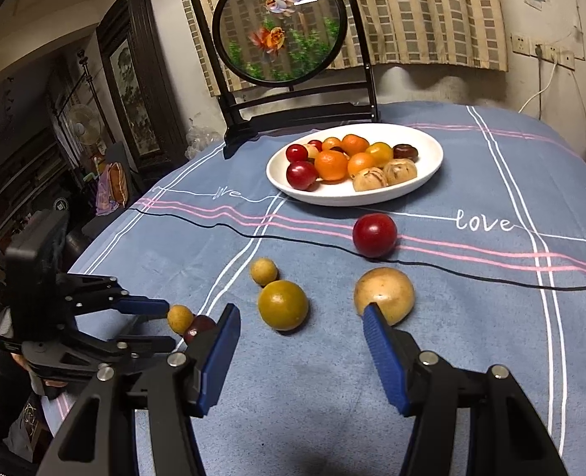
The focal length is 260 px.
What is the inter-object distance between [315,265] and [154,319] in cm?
18.1

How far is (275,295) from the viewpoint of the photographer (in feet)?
0.622

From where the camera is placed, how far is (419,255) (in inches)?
8.46

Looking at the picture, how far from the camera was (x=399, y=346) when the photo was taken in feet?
0.267

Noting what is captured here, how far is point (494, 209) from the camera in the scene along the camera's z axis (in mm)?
219

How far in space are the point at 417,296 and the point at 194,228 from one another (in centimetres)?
30.3

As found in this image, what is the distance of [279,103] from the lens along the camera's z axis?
1205 mm

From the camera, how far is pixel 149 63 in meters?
1.127

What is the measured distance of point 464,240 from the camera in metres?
0.208

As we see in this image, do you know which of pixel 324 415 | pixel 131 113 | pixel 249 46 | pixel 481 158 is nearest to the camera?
pixel 324 415

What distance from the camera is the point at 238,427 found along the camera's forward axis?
14.0cm

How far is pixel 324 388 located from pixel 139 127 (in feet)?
6.381

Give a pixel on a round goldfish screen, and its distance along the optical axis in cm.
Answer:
(279, 26), 39.8 cm

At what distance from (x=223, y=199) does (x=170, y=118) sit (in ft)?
4.589

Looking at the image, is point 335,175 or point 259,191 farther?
point 259,191

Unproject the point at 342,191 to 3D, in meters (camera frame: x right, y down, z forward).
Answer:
(0.062, -0.059, 0.320)

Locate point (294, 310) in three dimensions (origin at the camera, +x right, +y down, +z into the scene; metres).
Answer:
(0.001, 0.053, 0.184)

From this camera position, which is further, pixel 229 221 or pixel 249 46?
pixel 249 46
